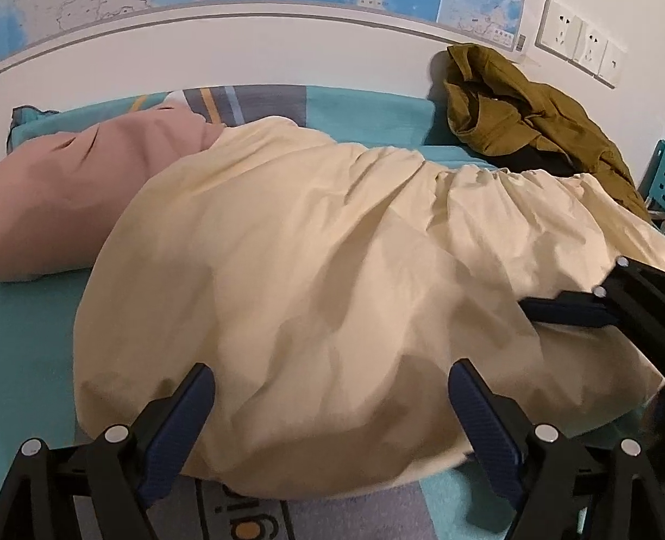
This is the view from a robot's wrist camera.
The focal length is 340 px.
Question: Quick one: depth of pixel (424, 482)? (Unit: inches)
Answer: The camera is 5.3 in from pixel (424, 482).

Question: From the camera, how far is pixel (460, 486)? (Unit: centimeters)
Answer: Roughly 13.3 cm from the viewpoint.

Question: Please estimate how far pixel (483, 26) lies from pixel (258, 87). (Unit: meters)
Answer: Roughly 0.315 m in a straight line.

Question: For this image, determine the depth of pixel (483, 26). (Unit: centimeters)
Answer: It's roughly 33.2 cm from the lens.

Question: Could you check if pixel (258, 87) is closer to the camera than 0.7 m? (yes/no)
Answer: yes

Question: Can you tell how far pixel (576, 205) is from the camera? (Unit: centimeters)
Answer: 24.3 cm, roughly.

